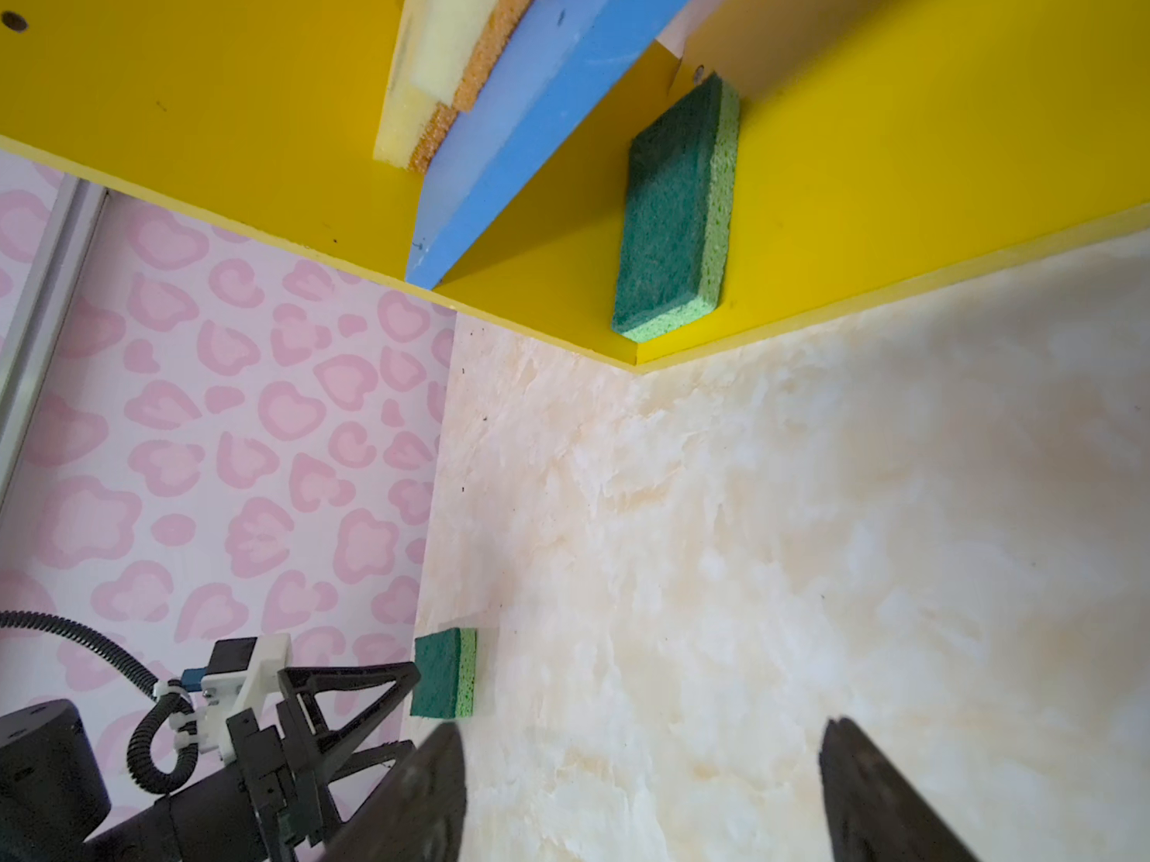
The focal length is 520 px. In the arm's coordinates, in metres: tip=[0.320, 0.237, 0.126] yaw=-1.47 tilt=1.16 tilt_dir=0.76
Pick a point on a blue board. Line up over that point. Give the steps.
Blue board: at (585, 32)
Going straight down, the gripper lands at: (948, 708)
Offset right in the image: about 0.022 m, ignoring height (the point only appears left of the landing spot because of the viewpoint)
Offset up in the image: about 0.126 m
Image right, in the arm's axes = (cos(yaw), sin(yaw)) = (cos(-1.47), sin(-1.47)) = (0.101, -0.995)
Image up, in the arm's axes = (-sin(yaw), cos(yaw)) = (0.995, 0.101)
Move = offset right * image right + offset up * image up = 0.022 * (0.101, -0.995) + 0.126 * (0.995, 0.101) = (0.128, -0.009) m
Goal = tip + move = (0.320, 0.237) + (0.128, -0.009) = (0.448, 0.228) m
Length of the move = sqrt(0.128^2 + (-0.009)^2) = 0.128 m
Lined up already (within 0.02 m)? 0.128 >= 0.02, so no
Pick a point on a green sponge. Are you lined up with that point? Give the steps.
Green sponge: at (682, 152)
Going straight down, the gripper lands at: (948, 708)
Offset right in the image: about -0.066 m
Offset up in the image: about 0.247 m
Image right, in the arm's axes = (cos(yaw), sin(yaw)) = (cos(-1.47), sin(-1.47)) = (0.101, -0.995)
Image up, in the arm's axes = (-sin(yaw), cos(yaw)) = (0.995, 0.101)
Move = offset right * image right + offset up * image up = -0.066 * (0.101, -0.995) + 0.247 * (0.995, 0.101) = (0.239, 0.091) m
Goal = tip + move = (0.320, 0.237) + (0.239, 0.091) = (0.559, 0.328) m
Length of the move = sqrt(0.239^2 + 0.091^2) = 0.256 m
Lined up (within 0.02 m)? 0.256 >= 0.02, so no
